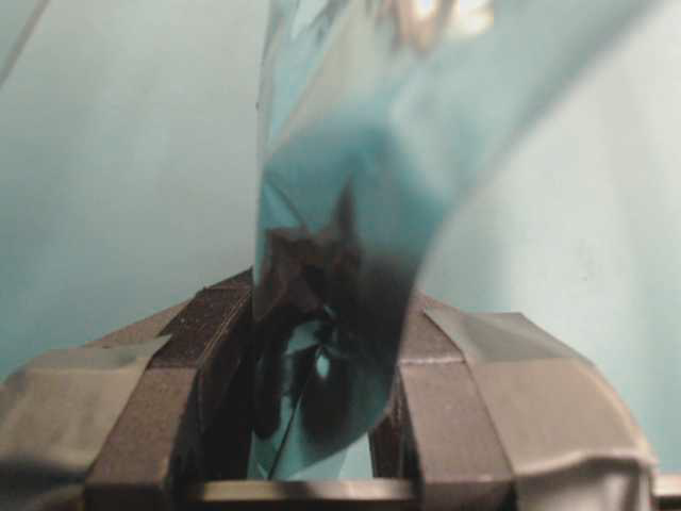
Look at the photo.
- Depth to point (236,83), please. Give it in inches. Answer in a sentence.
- Point (236,83) sits 9 inches from the camera.
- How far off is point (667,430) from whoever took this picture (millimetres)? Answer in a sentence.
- From the viewpoint of this photo, point (667,430) is 180 millimetres away.
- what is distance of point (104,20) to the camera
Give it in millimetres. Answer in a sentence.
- Point (104,20) has a depth from the camera of 253 millimetres.
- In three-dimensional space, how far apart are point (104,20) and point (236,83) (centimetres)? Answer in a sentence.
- Taking depth into account, point (104,20) and point (236,83) are 6 centimetres apart.
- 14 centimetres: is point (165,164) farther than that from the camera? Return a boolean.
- True
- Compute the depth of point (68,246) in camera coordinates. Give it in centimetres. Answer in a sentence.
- In this image, the depth of point (68,246) is roughly 19 centimetres.
